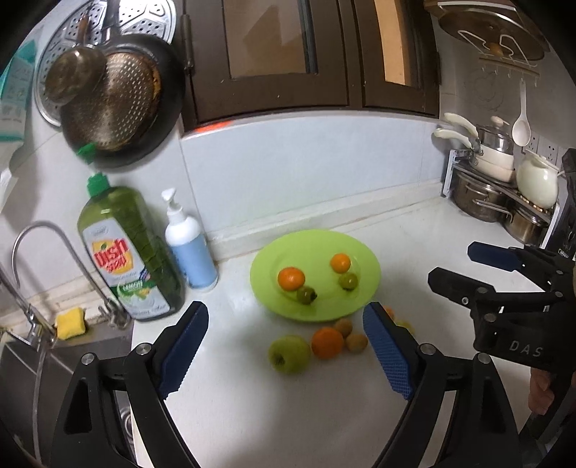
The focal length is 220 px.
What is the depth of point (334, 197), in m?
0.476
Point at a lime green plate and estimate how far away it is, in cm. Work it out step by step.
Location: (367, 274)
Endpoints: (249, 276), (381, 276)
Apparent size = 381 - 249 = 132 px
Real size ≈ 22.0 cm
Depth = focal length × real size / apparent size = 220 × 22.0 / 132 = 36.7 cm
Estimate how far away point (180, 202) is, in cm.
36.0
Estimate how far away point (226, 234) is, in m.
0.427
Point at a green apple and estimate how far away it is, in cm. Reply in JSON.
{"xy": [289, 353], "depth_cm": 22.6}
